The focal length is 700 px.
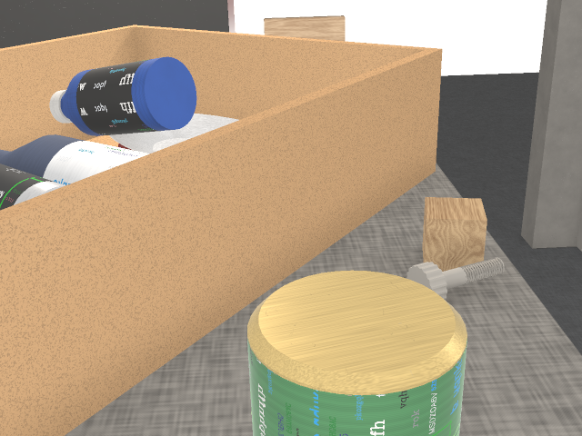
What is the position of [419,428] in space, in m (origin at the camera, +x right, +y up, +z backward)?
(0.039, -0.065, -0.216)

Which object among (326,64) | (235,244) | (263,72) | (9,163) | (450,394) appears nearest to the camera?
(450,394)

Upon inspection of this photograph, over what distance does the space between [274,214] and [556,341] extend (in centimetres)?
19.2

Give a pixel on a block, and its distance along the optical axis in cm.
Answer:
(454, 232), 48.9 cm

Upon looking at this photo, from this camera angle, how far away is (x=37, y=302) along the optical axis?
12.62 inches

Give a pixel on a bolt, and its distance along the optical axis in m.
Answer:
(454, 276), 0.456 m

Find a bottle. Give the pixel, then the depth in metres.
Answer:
(128, 98), 0.555 metres

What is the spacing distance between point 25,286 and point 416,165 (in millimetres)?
424

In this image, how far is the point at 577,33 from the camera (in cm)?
213.1

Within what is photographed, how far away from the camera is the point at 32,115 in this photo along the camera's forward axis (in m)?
0.752

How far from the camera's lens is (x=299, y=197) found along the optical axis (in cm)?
49.3

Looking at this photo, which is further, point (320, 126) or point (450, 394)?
point (320, 126)

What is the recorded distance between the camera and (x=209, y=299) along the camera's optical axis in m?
0.429

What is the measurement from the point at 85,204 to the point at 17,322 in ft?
0.202

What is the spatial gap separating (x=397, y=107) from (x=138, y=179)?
0.301m

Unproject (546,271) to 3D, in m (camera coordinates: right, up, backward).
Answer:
(0.822, -0.171, -2.262)

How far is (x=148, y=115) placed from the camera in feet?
1.812

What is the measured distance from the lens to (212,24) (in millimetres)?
1766

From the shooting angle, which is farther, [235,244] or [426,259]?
[426,259]

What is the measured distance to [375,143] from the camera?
0.575 metres
